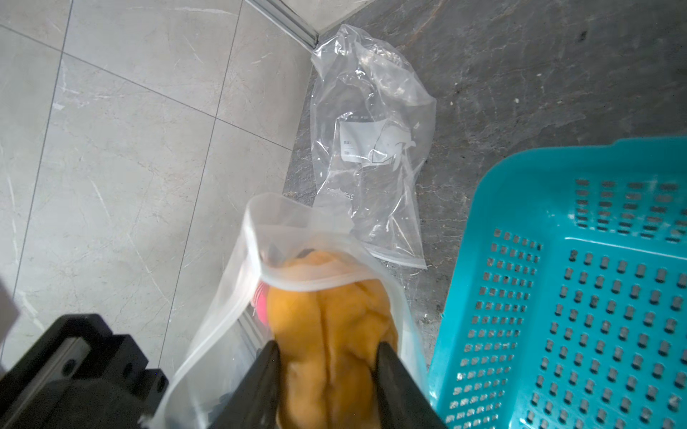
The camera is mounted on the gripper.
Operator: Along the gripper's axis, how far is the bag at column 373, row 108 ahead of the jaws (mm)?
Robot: 352 millimeters
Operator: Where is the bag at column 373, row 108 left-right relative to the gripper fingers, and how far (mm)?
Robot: right by 64 millimeters
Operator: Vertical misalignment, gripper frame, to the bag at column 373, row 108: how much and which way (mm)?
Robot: up by 59 millimeters
